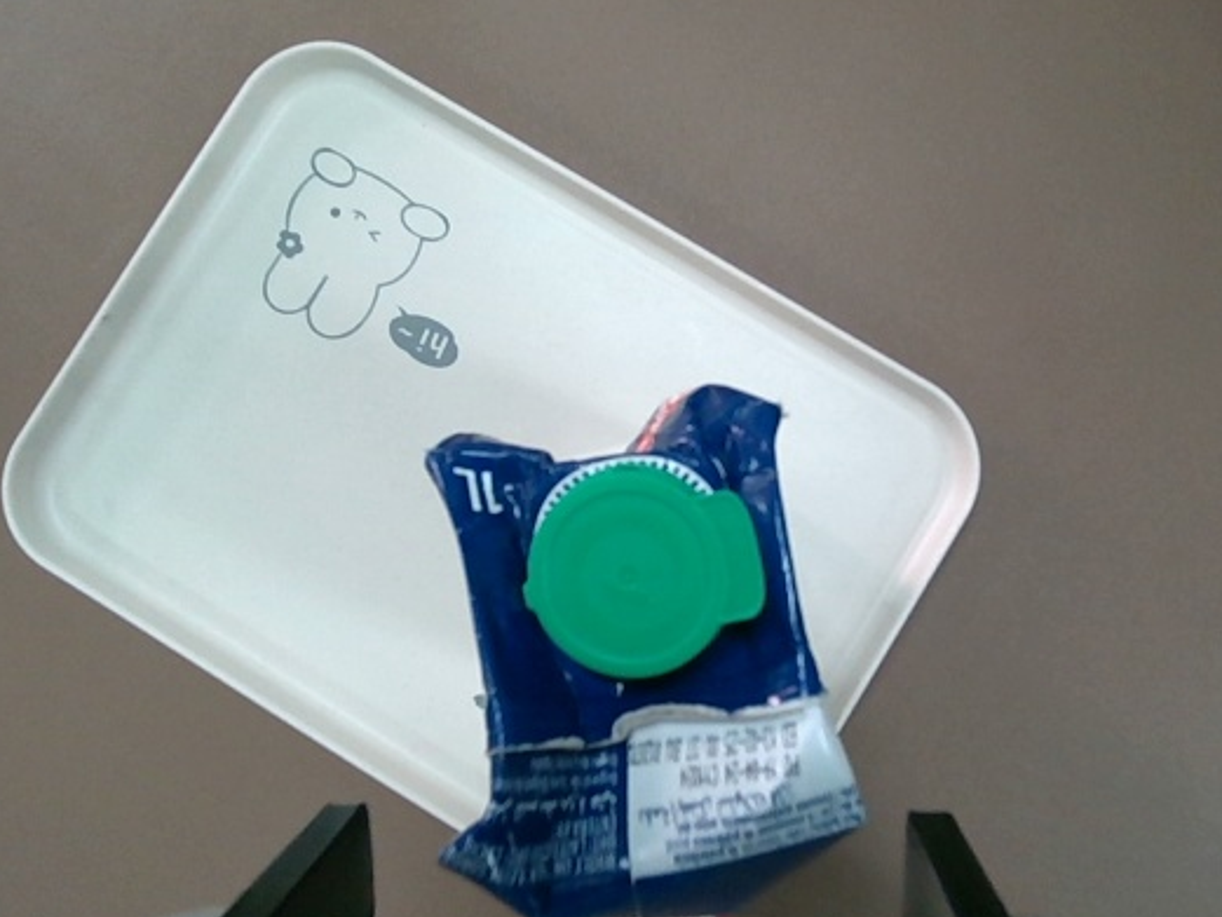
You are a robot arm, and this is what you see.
Prompt: Hey, how wide's the green cap located at x=643, y=566 (inches)?
Response: 1.4 inches

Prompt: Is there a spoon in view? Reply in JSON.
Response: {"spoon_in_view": false}

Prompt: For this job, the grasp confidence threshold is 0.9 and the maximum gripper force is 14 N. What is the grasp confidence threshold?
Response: The grasp confidence threshold is 0.9.

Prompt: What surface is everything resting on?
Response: A plain brownish-grey surface

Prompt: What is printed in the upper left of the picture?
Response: A winking cartoon animal

